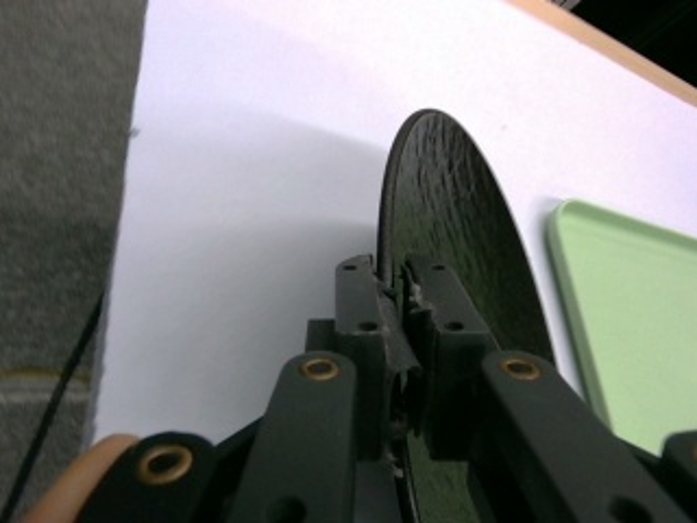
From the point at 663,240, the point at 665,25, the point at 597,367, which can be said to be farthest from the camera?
the point at 665,25

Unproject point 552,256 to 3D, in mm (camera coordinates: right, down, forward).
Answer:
(137, -4, 317)

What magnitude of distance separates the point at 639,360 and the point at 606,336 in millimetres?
34

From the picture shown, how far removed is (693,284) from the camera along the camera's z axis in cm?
40.5

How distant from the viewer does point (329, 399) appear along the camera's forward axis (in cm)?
6.4

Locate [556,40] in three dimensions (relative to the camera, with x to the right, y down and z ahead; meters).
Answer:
(0.212, -0.225, 0.477)

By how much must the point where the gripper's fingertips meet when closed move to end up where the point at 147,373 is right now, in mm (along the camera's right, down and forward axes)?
(-83, 33, 56)

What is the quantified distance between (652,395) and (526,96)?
249mm

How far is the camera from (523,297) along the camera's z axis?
22.9 cm

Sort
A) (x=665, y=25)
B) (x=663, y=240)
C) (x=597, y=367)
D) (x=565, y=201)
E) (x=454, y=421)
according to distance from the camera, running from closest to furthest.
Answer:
(x=454, y=421) < (x=597, y=367) < (x=565, y=201) < (x=663, y=240) < (x=665, y=25)

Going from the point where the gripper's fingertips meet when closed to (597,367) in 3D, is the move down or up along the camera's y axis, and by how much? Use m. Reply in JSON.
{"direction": "down", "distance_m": 0.055}

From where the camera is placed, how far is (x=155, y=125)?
0.211m

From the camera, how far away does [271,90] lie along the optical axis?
0.832 ft

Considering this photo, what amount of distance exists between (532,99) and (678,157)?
24.0cm

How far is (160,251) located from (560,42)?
469mm

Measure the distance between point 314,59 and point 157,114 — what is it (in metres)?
0.109

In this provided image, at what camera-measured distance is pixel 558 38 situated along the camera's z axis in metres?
0.483

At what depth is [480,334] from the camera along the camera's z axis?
0.255 ft

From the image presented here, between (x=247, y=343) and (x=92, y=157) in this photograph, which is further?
(x=92, y=157)

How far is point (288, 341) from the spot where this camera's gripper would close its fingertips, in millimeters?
99

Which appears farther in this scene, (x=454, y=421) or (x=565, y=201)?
(x=565, y=201)

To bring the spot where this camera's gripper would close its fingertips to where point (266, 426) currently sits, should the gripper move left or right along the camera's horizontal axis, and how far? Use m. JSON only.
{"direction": "left", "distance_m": 0.020}

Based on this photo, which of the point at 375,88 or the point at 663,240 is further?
the point at 663,240

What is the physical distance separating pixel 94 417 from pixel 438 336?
0.436 feet

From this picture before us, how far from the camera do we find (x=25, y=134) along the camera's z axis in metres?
0.806

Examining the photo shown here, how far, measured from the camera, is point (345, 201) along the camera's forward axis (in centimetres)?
24.9

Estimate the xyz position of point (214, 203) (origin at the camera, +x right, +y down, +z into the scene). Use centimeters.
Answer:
(-5.9, -2.6, 21.0)
